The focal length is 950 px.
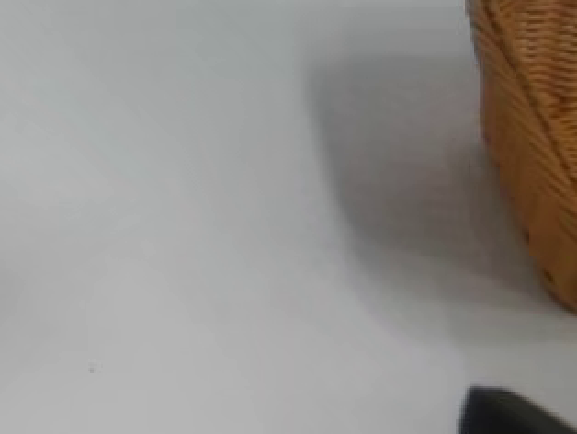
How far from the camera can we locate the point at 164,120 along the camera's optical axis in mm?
526

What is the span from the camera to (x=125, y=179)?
493 millimetres

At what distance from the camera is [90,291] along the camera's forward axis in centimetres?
43.9

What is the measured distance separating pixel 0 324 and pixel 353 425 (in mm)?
164

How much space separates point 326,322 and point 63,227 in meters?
0.138

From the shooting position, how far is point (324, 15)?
0.610 metres

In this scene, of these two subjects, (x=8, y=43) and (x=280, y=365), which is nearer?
(x=280, y=365)

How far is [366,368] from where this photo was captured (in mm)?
430

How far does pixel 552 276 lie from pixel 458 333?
4.9cm

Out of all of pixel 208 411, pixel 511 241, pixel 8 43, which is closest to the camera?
pixel 208 411

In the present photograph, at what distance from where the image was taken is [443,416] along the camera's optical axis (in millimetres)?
418

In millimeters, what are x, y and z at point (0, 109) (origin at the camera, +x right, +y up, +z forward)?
(-159, 60, 515)

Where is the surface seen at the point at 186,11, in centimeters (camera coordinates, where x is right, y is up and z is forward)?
(-6.4, 12.7, 59.4)

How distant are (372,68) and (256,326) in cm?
20.7

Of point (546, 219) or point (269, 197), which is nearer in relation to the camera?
point (546, 219)

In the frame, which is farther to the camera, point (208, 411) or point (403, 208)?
point (403, 208)

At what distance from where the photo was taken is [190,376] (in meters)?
0.415

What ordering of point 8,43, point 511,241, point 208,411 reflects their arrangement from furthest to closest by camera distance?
point 8,43, point 511,241, point 208,411

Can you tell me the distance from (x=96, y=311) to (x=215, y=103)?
0.529 feet

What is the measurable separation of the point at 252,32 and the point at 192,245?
0.585 ft

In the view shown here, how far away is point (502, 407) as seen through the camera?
11.4cm

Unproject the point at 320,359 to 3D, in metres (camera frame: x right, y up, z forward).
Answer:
(0.014, -0.064, 0.430)

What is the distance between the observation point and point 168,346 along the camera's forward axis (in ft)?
1.391
